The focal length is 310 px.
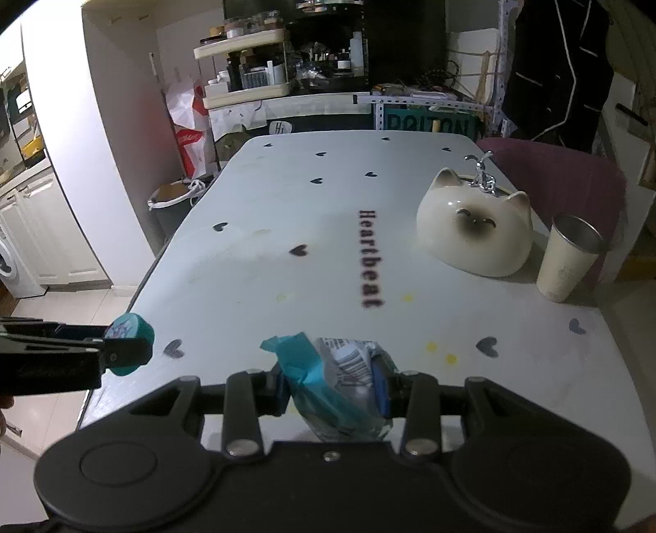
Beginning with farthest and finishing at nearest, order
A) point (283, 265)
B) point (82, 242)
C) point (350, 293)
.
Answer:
point (82, 242), point (283, 265), point (350, 293)

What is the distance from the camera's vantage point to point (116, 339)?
15.0cm

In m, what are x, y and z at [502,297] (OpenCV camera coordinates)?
(0.221, 0.017, 0.361)

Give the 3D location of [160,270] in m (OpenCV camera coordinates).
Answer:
(-0.280, -0.023, 0.435)

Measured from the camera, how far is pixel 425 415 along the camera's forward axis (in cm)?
6.9

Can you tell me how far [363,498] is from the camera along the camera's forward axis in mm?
43

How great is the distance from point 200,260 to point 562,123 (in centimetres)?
114.4

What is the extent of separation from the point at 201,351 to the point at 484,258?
0.369 m

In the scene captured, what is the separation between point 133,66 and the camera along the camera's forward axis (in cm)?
85.9

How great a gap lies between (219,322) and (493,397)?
0.338 m

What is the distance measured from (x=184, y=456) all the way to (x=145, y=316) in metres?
0.393

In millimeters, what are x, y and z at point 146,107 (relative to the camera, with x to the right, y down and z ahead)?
(-869, -817, 1035)

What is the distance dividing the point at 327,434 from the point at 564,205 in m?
1.135

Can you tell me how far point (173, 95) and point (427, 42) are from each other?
1.123 m

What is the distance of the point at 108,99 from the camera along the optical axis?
0.781 meters

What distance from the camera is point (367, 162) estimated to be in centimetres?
66.8

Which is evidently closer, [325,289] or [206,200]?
[325,289]

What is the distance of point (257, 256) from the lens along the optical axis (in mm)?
443

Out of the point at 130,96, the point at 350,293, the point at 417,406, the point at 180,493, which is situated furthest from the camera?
the point at 130,96

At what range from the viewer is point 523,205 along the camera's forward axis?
1.077ft

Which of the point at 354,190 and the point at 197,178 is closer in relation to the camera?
the point at 354,190

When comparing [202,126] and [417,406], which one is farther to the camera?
[202,126]

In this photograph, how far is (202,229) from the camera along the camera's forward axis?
0.509 m
